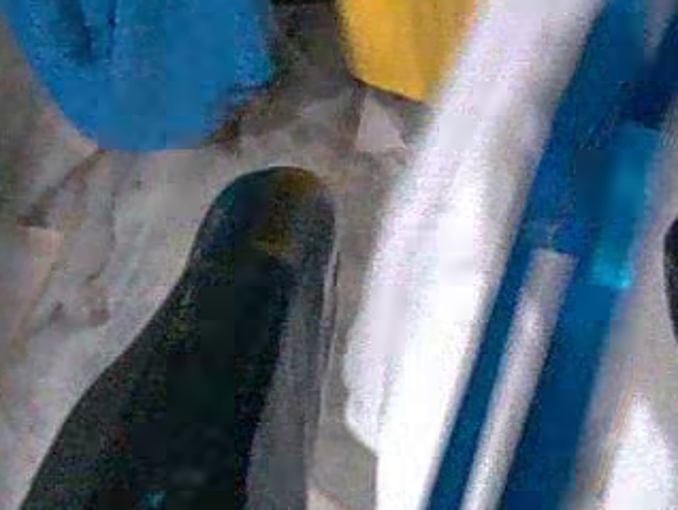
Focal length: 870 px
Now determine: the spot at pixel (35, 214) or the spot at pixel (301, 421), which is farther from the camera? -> the spot at pixel (35, 214)
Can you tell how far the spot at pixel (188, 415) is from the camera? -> about 6.4 cm
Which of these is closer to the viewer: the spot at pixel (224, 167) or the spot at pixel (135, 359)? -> the spot at pixel (135, 359)
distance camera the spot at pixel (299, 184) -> about 9.8 cm
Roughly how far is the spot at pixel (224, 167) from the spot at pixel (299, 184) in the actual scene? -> about 101.9 cm
